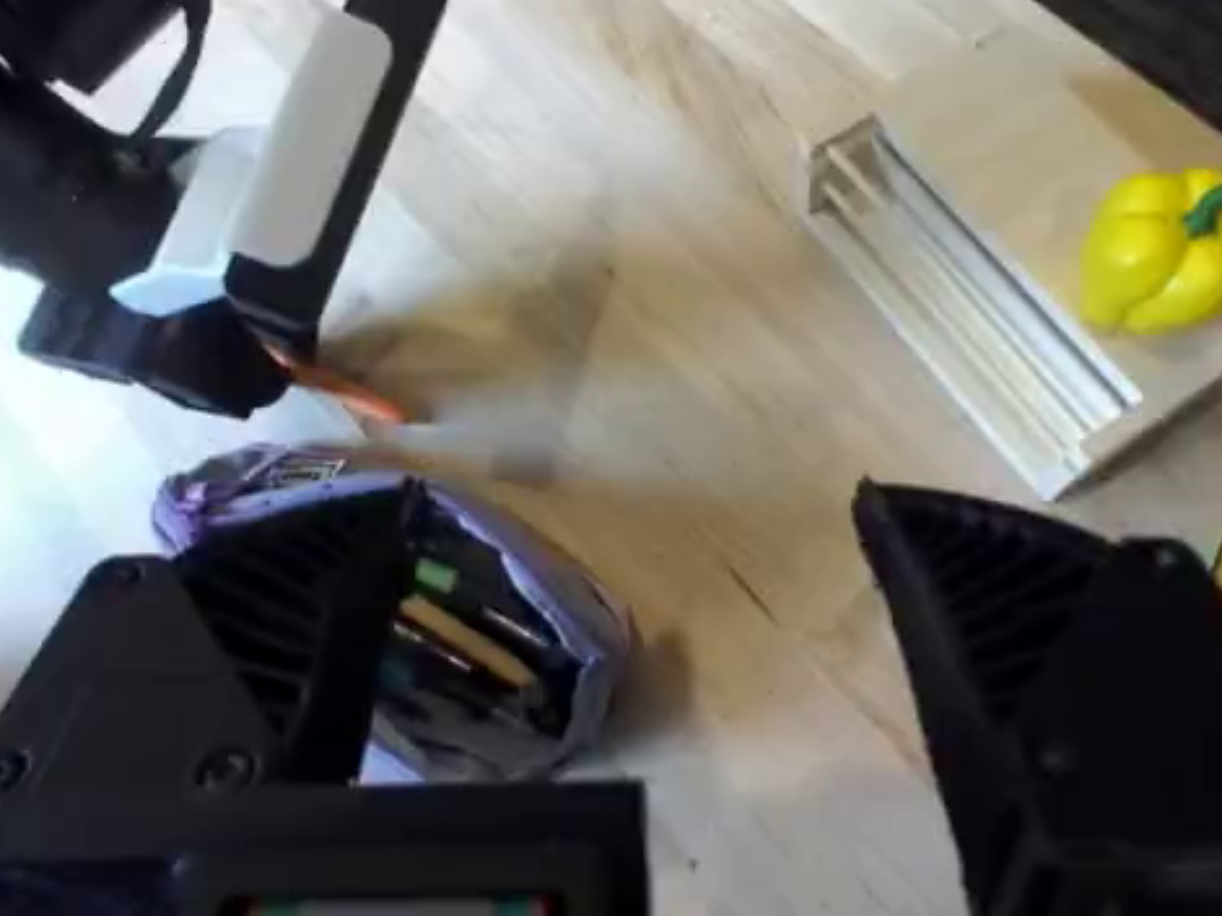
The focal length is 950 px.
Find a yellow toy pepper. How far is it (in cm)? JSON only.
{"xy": [1179, 250], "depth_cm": 32.7}
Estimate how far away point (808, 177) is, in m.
0.436
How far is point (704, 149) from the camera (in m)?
0.494
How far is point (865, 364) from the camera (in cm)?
44.5
